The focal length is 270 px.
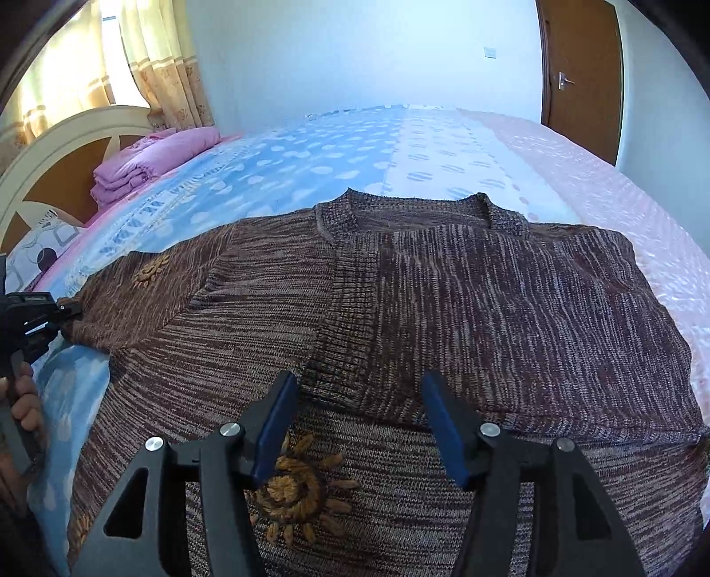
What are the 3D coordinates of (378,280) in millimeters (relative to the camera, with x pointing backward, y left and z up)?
(-156, -12, 15)

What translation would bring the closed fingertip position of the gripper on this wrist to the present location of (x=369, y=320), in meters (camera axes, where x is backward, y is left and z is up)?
(-0.009, -0.005, 0.029)

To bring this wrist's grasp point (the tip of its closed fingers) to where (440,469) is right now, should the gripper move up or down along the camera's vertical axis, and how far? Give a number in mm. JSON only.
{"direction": "down", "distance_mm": 25}

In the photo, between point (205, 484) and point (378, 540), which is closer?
point (205, 484)

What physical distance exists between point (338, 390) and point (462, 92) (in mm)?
2214

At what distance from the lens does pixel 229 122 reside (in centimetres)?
166.8

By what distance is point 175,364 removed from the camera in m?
0.14

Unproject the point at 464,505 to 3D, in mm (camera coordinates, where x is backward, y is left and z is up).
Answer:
(-75, -39, -73)

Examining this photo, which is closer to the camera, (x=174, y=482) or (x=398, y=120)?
(x=174, y=482)

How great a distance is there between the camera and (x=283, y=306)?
6.16 inches

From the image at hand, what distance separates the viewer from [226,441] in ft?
0.21

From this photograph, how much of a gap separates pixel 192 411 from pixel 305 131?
76.7cm

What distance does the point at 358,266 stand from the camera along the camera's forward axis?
16.8 centimetres

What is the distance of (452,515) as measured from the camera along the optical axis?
0.240ft

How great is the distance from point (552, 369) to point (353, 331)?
10.1 cm

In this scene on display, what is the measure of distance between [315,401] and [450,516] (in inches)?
2.93

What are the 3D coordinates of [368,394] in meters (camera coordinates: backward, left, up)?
(-0.113, -0.004, -0.038)

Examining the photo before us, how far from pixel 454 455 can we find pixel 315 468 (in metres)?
0.06

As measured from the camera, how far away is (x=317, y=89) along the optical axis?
5.210ft

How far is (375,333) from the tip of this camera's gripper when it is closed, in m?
0.03

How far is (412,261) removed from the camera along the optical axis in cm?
16.0

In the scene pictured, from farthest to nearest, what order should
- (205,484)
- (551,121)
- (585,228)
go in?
(551,121)
(585,228)
(205,484)

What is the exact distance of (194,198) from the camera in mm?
386

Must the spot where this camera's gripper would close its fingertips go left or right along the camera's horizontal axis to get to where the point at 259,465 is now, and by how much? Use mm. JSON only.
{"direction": "left", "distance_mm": 28}

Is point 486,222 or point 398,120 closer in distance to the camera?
point 486,222

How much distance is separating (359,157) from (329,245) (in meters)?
0.24

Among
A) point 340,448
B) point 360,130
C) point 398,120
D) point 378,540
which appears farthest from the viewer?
point 398,120
